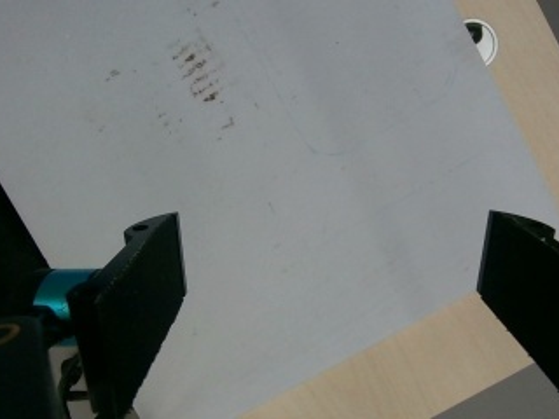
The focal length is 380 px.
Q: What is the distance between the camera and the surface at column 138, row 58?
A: Roughly 39.5 cm.
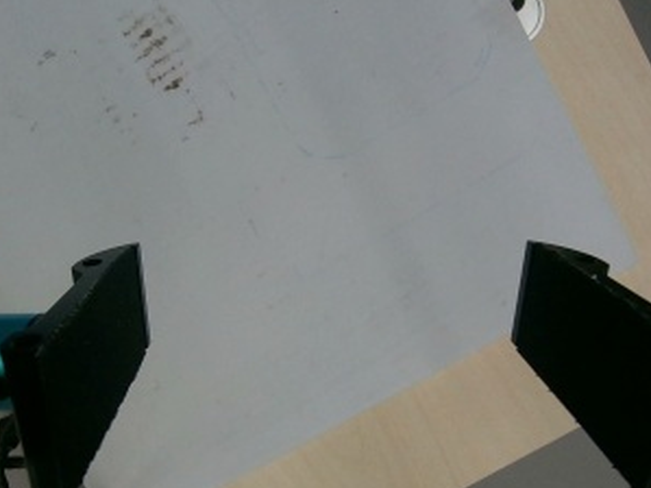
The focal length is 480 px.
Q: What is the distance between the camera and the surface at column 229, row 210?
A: Roughly 38.2 cm.
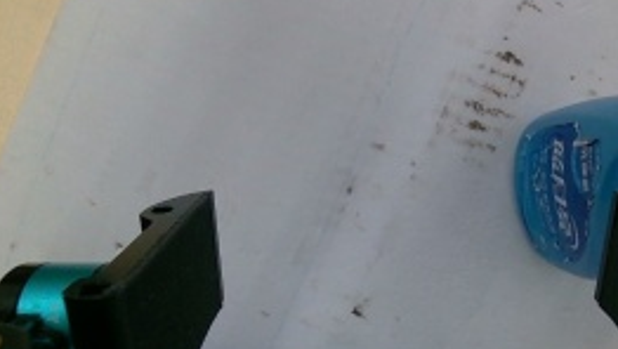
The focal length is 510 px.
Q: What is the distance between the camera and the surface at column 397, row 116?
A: Roughly 31.2 cm.
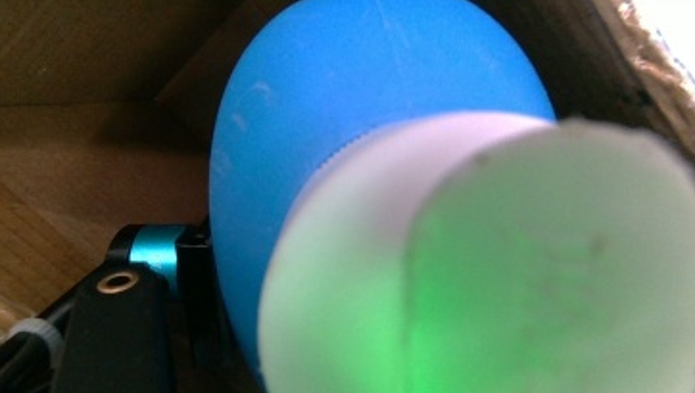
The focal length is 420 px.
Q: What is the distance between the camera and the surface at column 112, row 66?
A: Roughly 13.1 cm.
